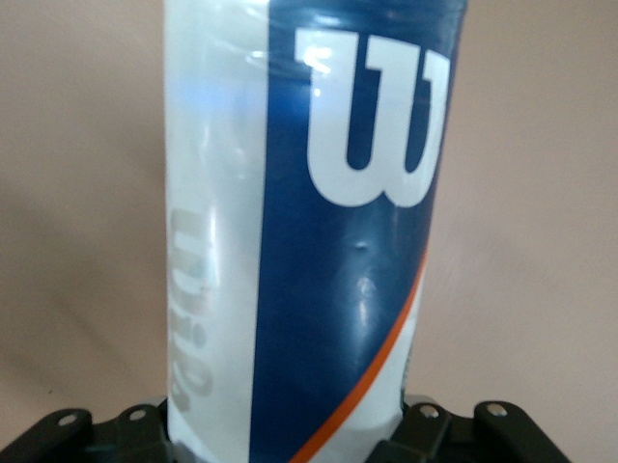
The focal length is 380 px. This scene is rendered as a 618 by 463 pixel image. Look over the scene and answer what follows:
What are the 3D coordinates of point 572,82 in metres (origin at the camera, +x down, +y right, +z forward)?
(-0.104, 0.179, 0.254)

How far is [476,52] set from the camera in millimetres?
253

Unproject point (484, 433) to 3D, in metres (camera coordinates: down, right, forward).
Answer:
(0.053, 0.045, 0.097)

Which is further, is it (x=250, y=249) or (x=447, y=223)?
(x=447, y=223)

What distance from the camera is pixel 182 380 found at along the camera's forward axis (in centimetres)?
10.5

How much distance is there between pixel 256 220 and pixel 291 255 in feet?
0.041

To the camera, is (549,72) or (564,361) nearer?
(549,72)

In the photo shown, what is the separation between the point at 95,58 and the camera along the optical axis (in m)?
0.259

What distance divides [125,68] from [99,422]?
239mm

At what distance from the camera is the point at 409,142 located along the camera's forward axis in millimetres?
98

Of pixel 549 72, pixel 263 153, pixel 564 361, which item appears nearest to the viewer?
pixel 263 153

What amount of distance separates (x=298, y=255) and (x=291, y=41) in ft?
0.170

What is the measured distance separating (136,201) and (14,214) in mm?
93

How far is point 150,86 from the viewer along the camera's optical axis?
0.260 metres

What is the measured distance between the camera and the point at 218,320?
0.099 m

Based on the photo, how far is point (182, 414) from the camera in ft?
0.355

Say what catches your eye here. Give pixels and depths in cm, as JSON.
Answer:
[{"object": "can", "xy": [319, 222], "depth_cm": 9.6}]

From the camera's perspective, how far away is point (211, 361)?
101mm
